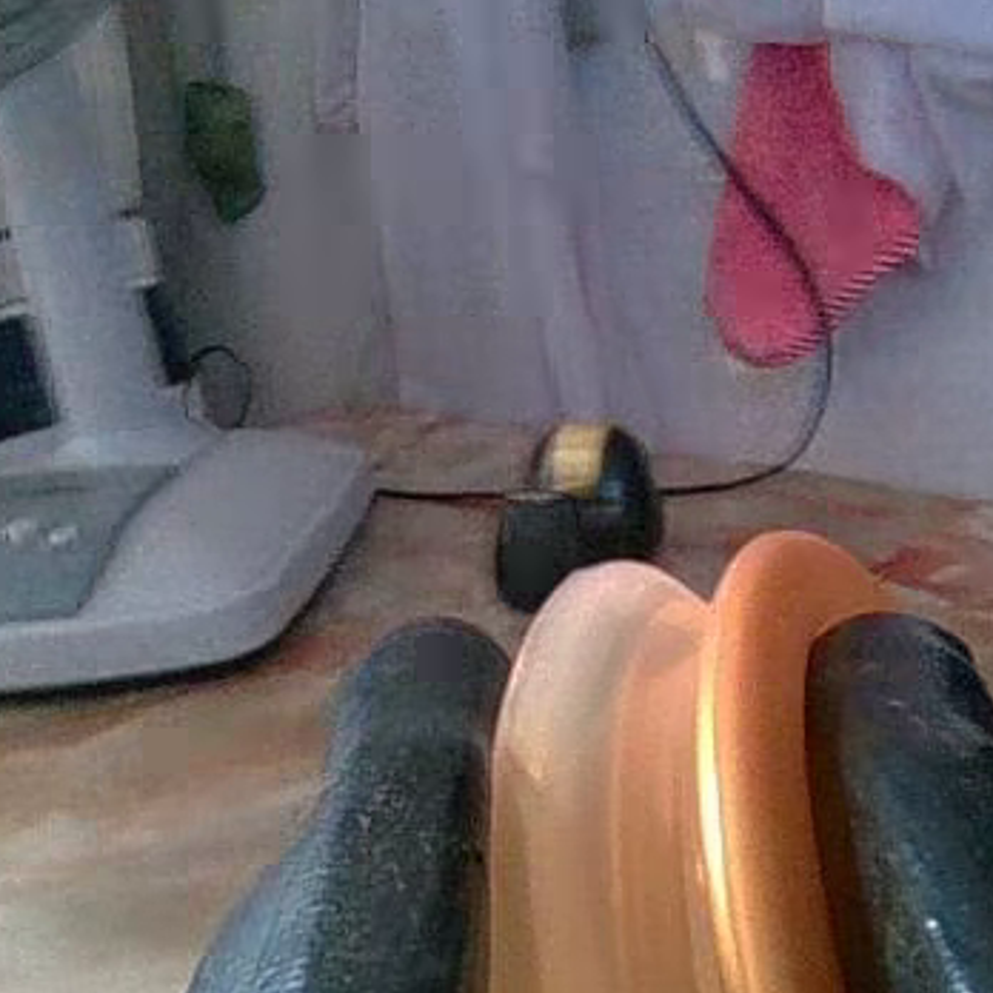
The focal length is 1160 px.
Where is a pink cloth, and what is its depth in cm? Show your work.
Pixel: (808, 192)
Edges: (801, 357), (833, 82)
Apparent size = sqrt((833 - 801)**2 + (357 - 82)**2) = 277 px
Actual size ~ 14.0 cm
Depth = focal length * actual size / apparent size = 1160 * 14.0 / 277 = 58.6 cm
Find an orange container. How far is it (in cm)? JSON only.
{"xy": [711, 897], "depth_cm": 7.4}
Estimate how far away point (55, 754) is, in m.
0.434
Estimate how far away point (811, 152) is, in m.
0.612
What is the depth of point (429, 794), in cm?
7.6
